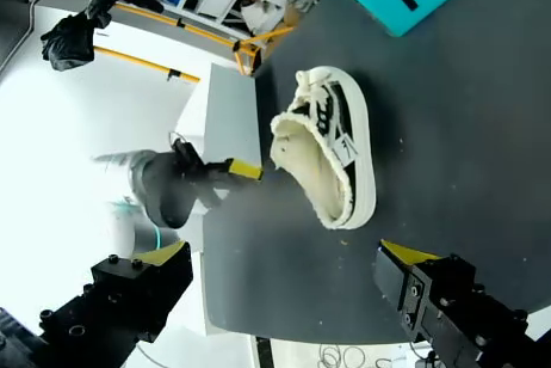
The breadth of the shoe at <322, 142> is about 138 mm.
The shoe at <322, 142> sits 290 mm from the camera.
